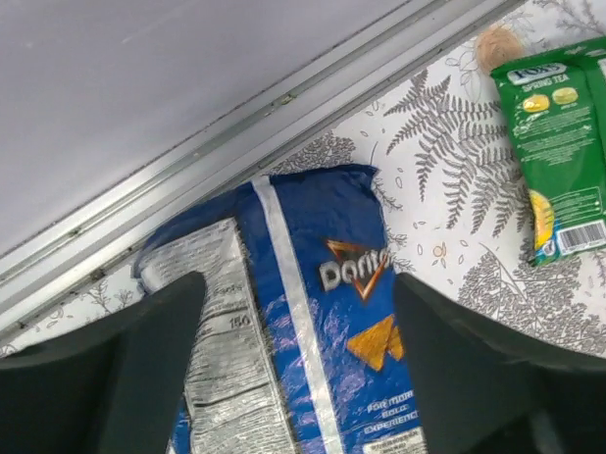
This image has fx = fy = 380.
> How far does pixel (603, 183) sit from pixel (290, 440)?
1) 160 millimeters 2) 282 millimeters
2
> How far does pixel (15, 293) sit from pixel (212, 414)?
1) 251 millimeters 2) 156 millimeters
2
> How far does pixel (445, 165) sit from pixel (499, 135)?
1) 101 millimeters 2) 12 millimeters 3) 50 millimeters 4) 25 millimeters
3
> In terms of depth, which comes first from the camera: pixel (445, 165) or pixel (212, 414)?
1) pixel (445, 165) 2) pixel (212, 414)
2
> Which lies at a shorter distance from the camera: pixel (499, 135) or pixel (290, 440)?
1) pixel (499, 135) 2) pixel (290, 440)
2
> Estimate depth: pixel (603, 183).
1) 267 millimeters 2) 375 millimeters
1
